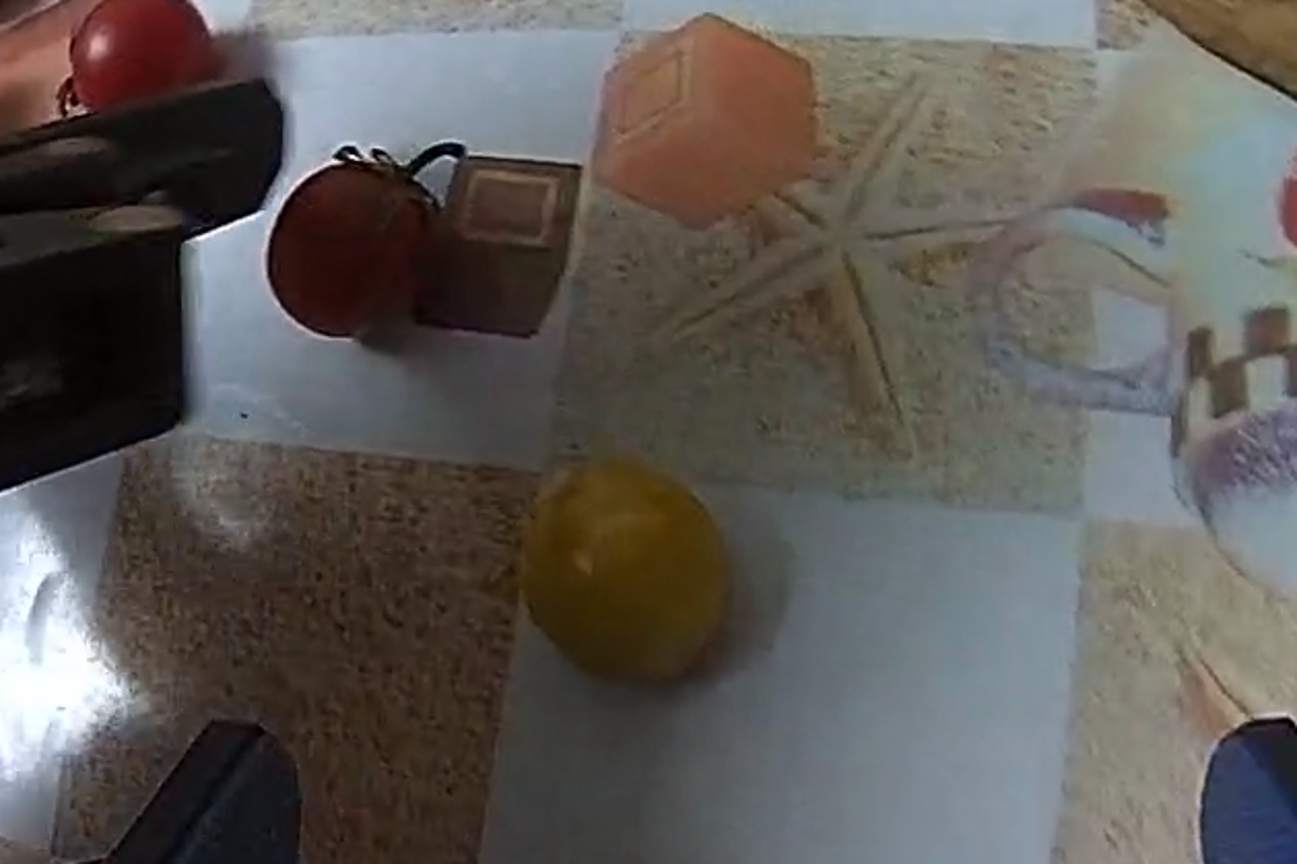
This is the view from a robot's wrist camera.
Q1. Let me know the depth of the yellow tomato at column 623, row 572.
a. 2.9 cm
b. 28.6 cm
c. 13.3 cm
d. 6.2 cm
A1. c.

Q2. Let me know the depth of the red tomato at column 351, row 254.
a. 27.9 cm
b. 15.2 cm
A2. b.

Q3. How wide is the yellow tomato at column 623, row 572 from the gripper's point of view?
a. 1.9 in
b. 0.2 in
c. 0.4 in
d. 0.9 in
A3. d.

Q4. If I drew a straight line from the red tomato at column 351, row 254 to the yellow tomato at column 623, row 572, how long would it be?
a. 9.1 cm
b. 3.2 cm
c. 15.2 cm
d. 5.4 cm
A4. d.

